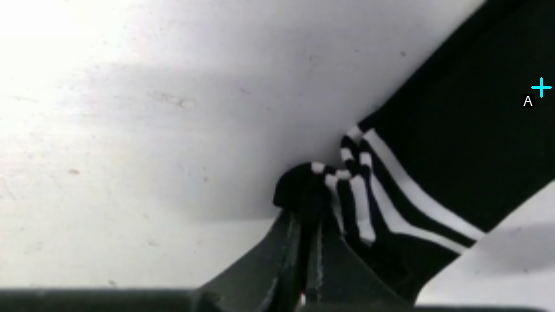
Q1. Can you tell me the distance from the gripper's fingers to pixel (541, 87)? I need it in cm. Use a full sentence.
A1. Pixel (541, 87) is located 8.3 centimetres from the end effector's fingertips.

